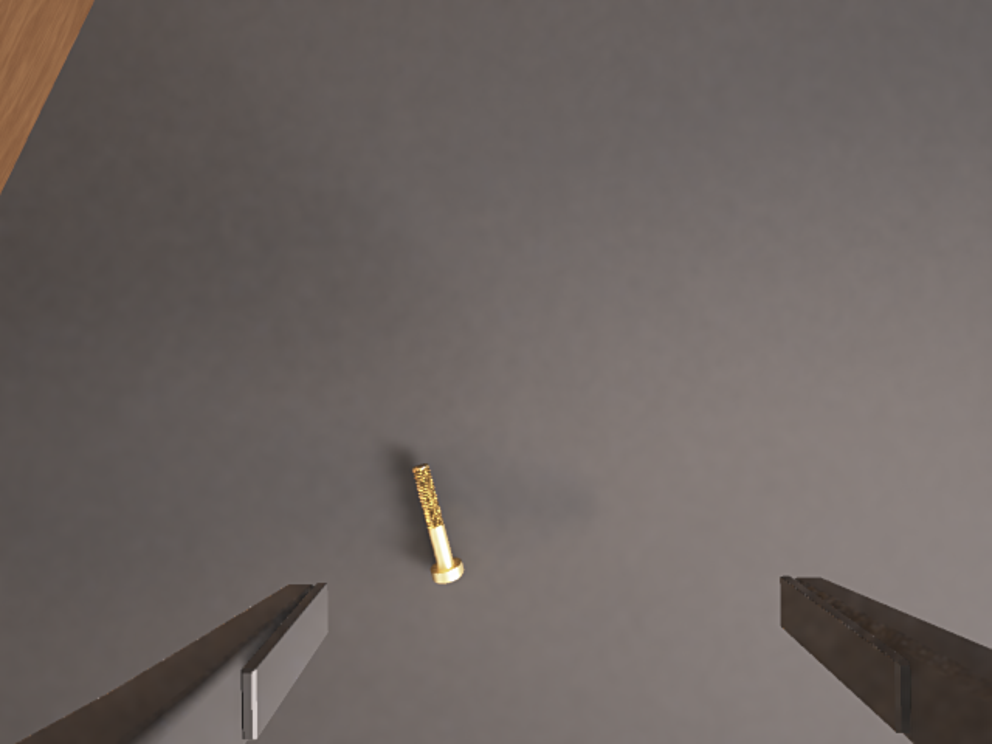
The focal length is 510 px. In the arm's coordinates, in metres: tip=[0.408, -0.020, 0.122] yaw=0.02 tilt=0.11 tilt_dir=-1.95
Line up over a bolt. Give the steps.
Bolt: pixel (437, 529)
Where the gripper would land: (541, 492)
Offset right in the image ~ -0.036 m
Offset up in the image ~ -0.009 m
Image right, in the arm's axes = (cos(yaw), sin(yaw)) = (cos(0.02), sin(0.02)) = (1.000, 0.020)
Image up, in the arm's axes = (-sin(yaw), cos(yaw)) = (-0.020, 1.000)
Move = offset right * image right + offset up * image up = -0.036 * (1.000, 0.020) + (-0.009) * (-0.020, 1.000) = (-0.036, -0.010) m
Target = tip + move = (0.408, -0.020) + (-0.036, -0.010) = (0.372, -0.030) m
Length of the move = sqrt((-0.036)**2 + (-0.010)**2) = 0.037 m
Lined up already (within 0.02 m)? 0.037 >= 0.02, so no
